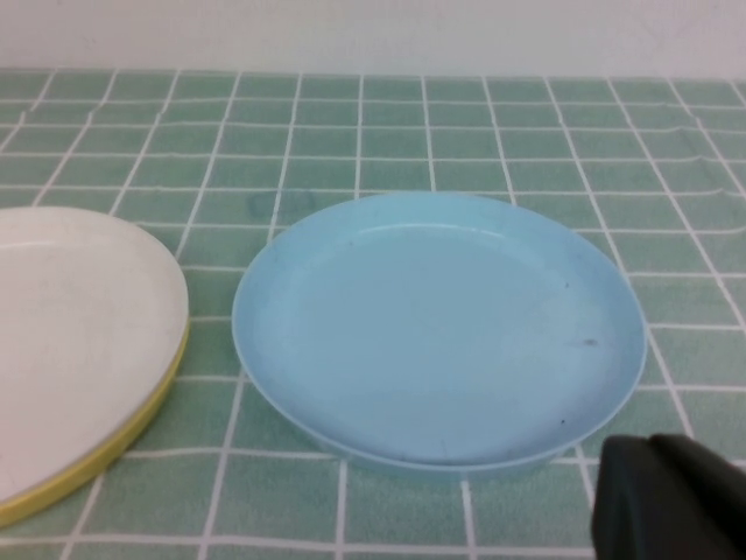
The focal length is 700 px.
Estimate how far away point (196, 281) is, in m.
0.37
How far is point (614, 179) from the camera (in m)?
0.44
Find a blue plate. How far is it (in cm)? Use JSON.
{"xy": [437, 328], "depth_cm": 34.3}
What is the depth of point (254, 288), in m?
0.35
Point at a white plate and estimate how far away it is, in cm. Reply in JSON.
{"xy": [70, 338], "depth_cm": 33.3}
